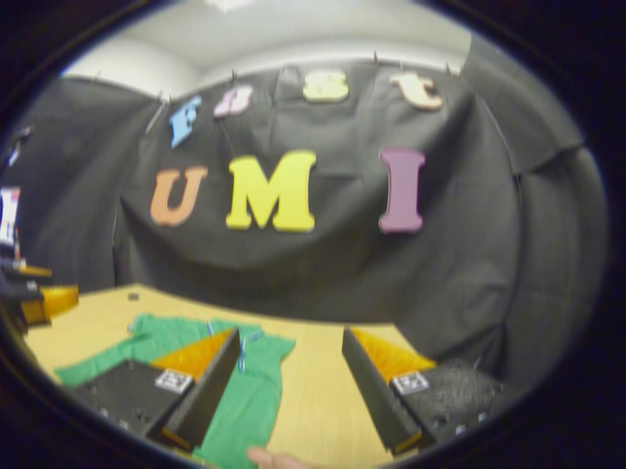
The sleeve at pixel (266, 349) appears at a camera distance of 453 mm.
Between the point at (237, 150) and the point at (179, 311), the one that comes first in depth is the point at (179, 311).
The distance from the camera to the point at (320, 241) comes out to 681 mm.
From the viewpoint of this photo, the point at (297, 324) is 654 mm away.
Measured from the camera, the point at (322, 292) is 701 mm away.
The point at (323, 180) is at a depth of 675 mm.
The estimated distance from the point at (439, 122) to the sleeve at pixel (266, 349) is 1032 mm.
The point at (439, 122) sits 564 mm from the camera.
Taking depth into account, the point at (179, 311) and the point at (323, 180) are 744 mm apart.
